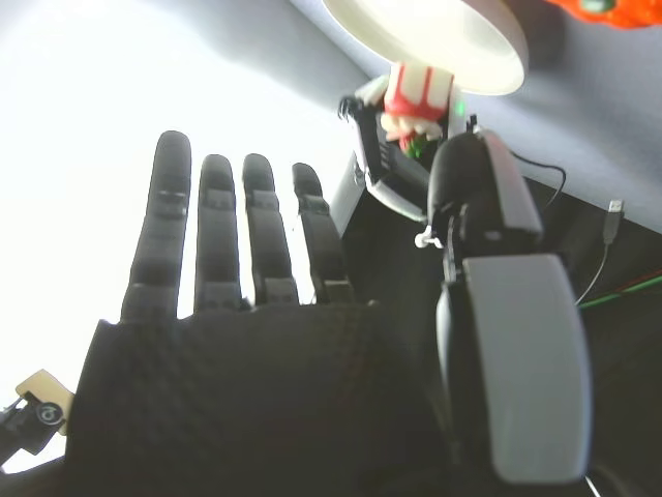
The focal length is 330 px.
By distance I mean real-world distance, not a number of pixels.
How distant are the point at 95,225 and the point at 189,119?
16.5 cm

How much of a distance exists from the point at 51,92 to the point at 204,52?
0.523 feet

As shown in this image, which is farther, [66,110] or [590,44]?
[66,110]

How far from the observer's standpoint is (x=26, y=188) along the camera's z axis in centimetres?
31.1

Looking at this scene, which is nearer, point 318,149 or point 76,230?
point 76,230

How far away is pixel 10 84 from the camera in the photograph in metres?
0.271

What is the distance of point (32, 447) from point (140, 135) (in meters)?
0.312

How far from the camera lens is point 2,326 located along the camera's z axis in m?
0.347

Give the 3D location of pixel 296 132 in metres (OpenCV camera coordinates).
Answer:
(-0.054, -0.199, 0.486)

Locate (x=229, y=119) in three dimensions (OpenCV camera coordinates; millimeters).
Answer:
(-132, -188, 416)

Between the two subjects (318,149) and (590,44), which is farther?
(318,149)

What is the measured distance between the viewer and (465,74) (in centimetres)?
28.3

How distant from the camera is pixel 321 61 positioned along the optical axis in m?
0.448

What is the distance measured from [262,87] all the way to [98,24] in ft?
0.599

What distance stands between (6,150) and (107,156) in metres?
0.085

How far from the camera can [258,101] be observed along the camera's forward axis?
16.80 inches

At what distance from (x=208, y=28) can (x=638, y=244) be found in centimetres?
95.8

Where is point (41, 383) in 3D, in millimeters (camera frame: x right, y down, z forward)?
(-202, 81, 217)

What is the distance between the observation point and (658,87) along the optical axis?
0.663 feet

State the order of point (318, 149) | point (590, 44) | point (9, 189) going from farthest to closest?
point (318, 149)
point (9, 189)
point (590, 44)

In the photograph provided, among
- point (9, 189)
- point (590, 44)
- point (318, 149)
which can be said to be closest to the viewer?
point (590, 44)

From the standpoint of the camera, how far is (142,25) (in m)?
0.315

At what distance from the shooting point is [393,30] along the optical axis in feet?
0.941
